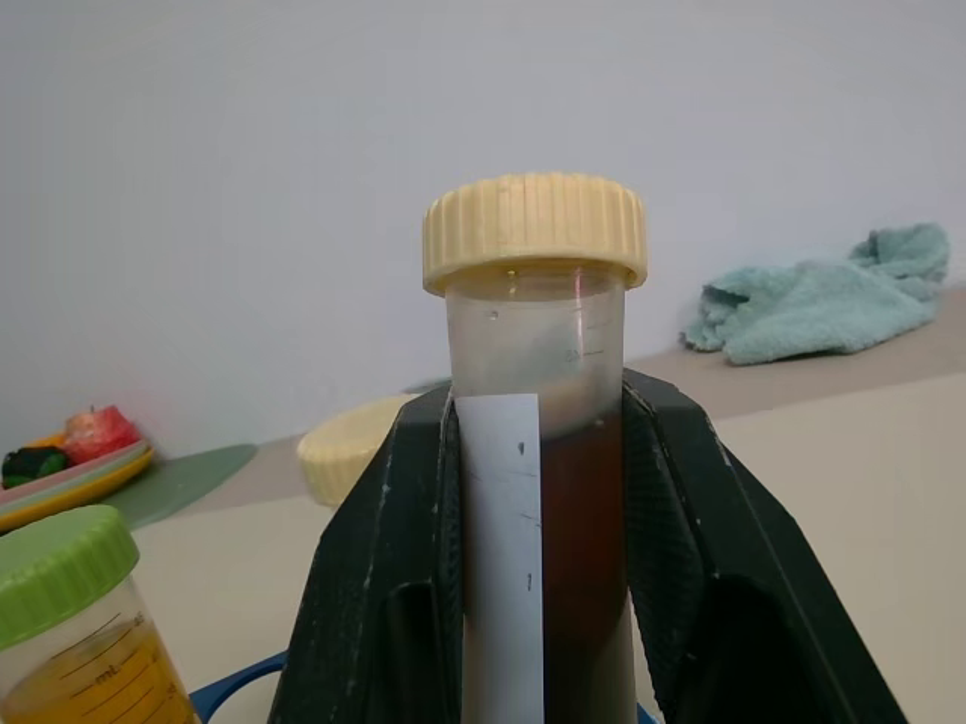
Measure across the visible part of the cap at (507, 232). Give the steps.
Actual span ≈ 3.1 cm
Endpoints: (423, 236), (645, 228)
Span in pixels = √((645 - 423)² + (236 - 228)²) = 222 px
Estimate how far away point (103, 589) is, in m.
0.12
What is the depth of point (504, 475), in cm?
7.8
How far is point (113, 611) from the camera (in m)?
0.12
